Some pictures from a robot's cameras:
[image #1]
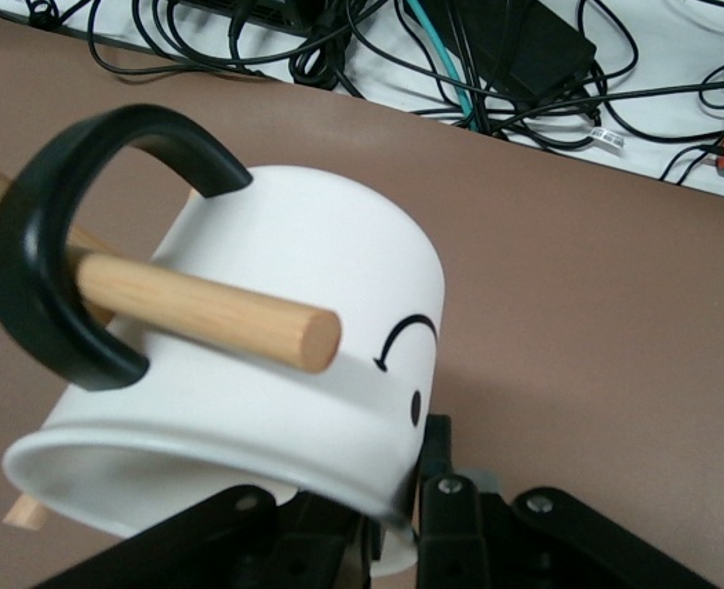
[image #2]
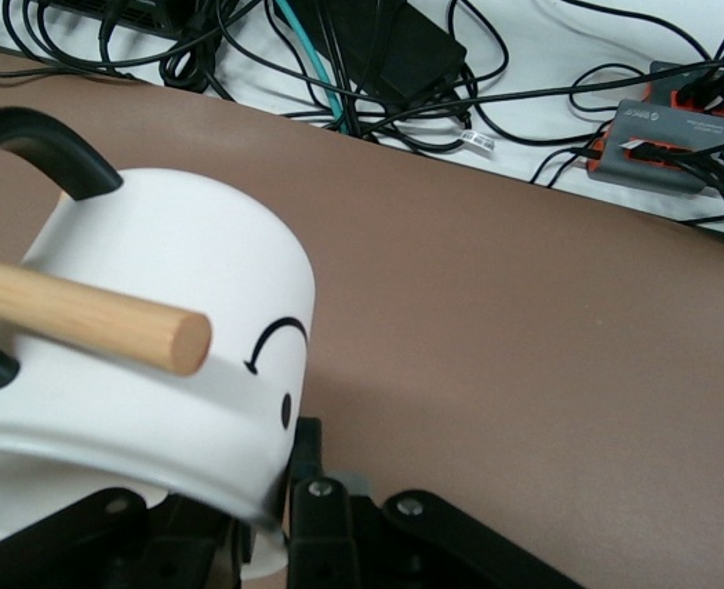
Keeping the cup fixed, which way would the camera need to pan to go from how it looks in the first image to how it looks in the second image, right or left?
right
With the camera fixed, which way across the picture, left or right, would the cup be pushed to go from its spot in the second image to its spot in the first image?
right
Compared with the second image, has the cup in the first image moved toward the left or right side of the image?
right
